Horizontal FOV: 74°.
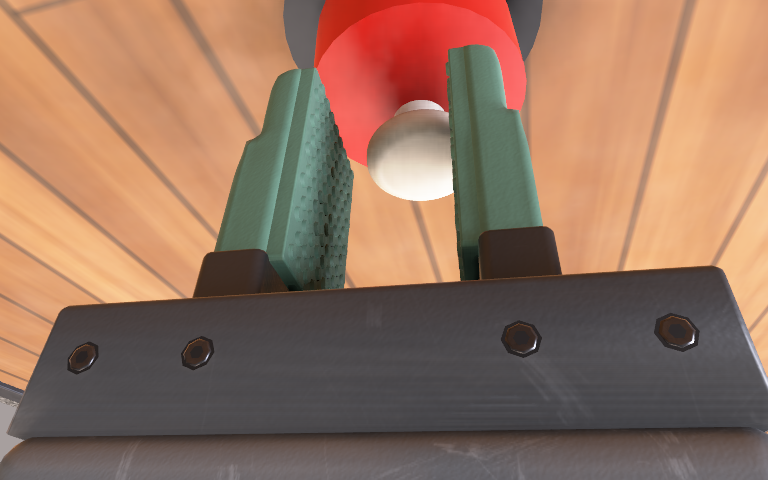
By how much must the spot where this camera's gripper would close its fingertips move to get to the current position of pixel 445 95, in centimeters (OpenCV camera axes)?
(1.6, -1.3, 2.3)

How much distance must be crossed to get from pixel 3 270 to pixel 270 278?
33.2 centimetres

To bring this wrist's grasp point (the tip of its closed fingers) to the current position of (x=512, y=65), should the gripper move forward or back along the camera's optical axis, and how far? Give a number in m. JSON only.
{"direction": "forward", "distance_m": 0.018}

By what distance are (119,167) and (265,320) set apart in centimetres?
21.9

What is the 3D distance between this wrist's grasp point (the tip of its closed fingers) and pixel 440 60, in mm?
27

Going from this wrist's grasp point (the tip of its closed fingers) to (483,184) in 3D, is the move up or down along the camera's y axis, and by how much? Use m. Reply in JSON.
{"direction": "down", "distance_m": 0.021}

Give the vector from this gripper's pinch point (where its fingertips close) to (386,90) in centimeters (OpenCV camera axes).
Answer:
(-0.2, -1.4, 2.1)

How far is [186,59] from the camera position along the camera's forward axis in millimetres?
201

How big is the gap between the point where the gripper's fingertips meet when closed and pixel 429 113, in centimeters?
1.0

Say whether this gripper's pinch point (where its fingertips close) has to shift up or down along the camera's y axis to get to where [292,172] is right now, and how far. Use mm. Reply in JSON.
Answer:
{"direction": "down", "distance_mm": 17}

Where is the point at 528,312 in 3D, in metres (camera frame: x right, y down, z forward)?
(0.018, 0.009, 0.064)

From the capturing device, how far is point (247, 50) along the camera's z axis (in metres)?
0.198

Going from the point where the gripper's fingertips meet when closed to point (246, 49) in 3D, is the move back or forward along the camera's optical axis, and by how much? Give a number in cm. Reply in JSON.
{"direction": "forward", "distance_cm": 7.0}

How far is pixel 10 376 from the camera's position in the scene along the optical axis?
48.5 cm

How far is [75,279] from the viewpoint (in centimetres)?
33.9

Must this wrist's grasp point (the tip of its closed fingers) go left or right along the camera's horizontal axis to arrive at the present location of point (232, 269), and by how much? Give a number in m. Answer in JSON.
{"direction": "left", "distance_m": 0.028}

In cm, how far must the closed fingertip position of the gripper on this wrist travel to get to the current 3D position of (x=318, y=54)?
4.0

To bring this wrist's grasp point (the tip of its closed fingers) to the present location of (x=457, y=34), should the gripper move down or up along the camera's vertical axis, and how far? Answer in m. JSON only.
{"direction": "up", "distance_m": 0.025}

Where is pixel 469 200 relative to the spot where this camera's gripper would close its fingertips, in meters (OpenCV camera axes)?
(0.012, 0.023, -0.043)

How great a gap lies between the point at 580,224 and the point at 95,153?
0.858 feet
